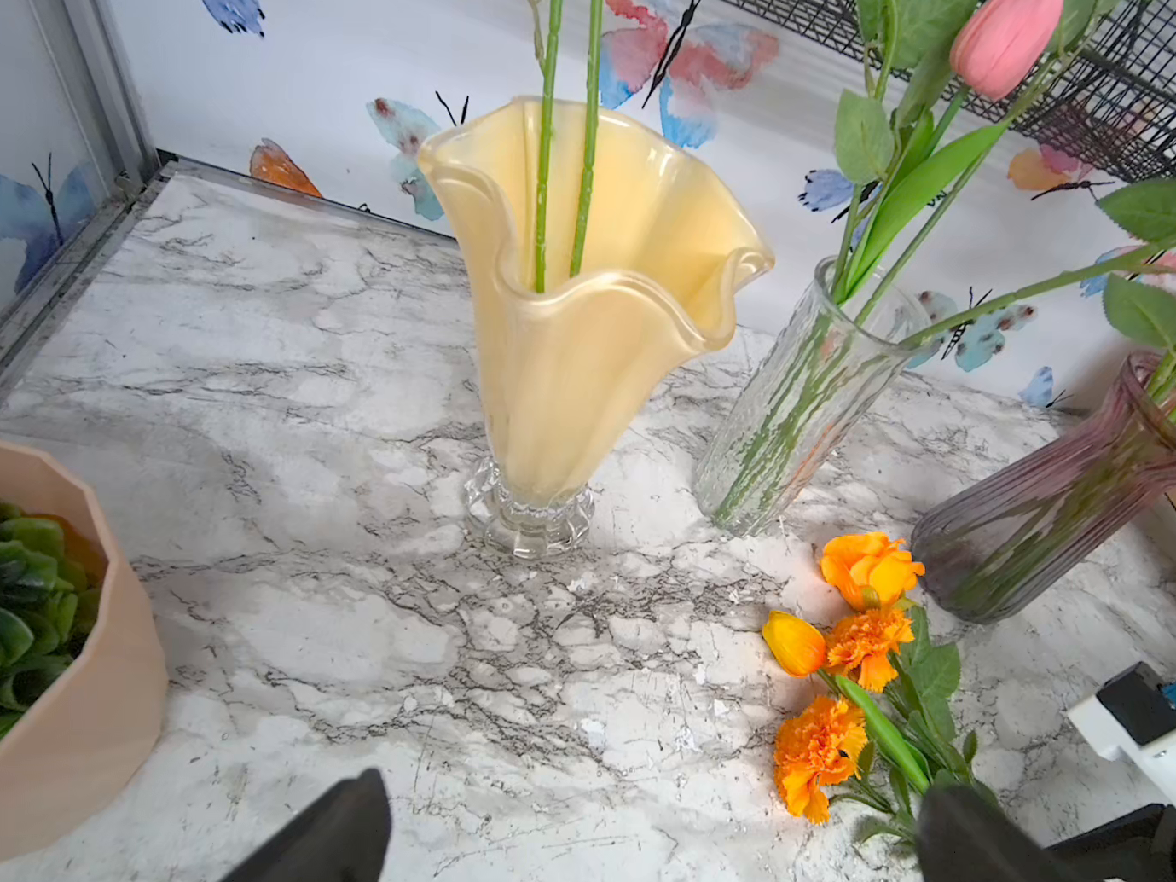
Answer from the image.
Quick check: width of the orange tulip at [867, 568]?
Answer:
approximately 5.8 cm
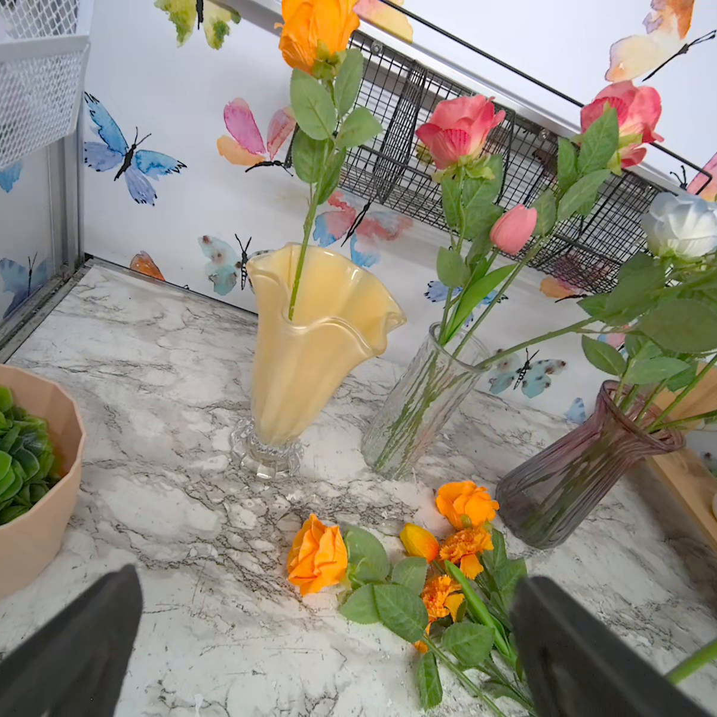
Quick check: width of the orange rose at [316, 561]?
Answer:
approximately 5.7 cm
